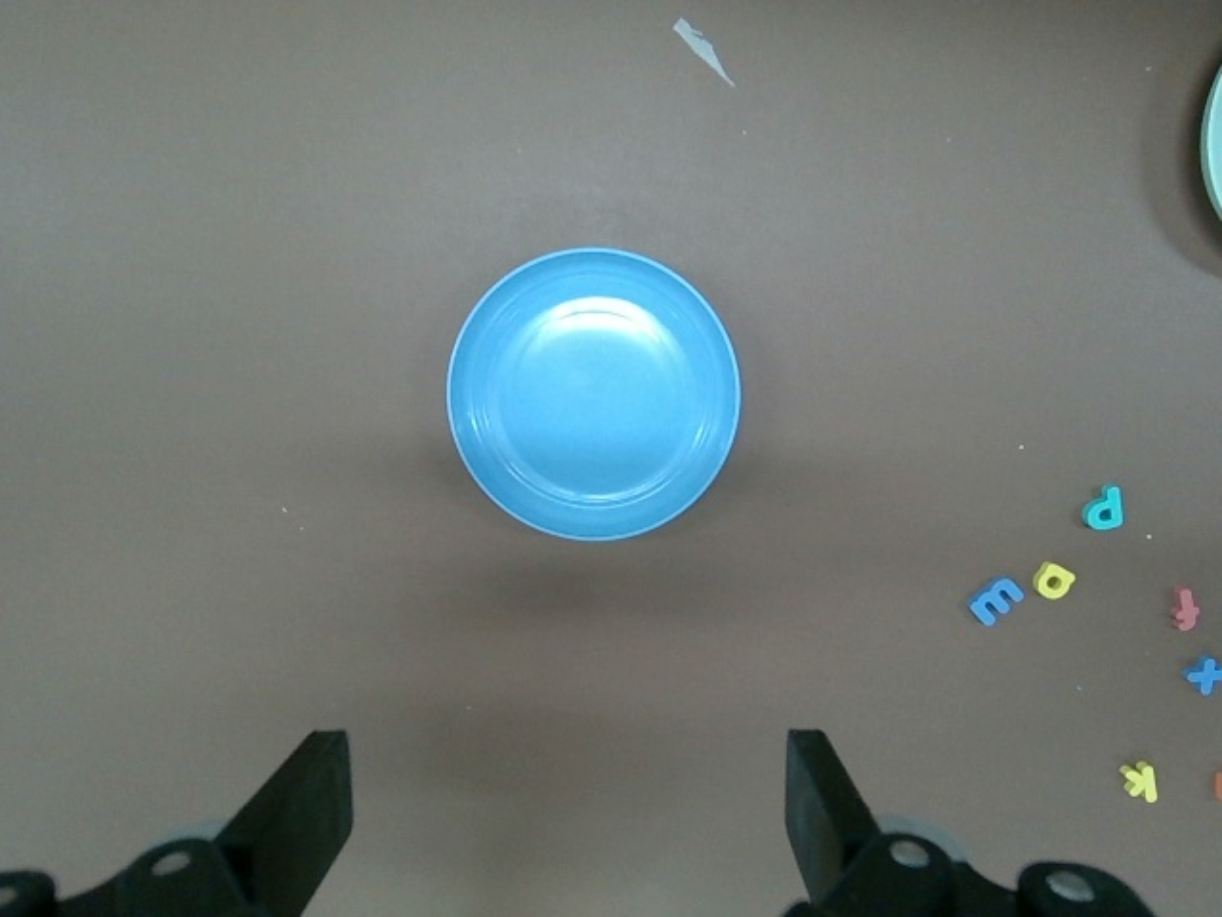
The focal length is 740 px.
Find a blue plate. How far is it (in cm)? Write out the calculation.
Location: (596, 396)
Endpoints: (449, 394), (739, 394)
Apparent size = 739 - 449 = 290 px
True size ≈ 19.6 cm
Distance from the camera = focal length × true size / apparent size = 740 × 19.6 / 290 = 50.0 cm
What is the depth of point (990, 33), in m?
0.480
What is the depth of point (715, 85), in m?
0.484
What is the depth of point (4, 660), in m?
0.555
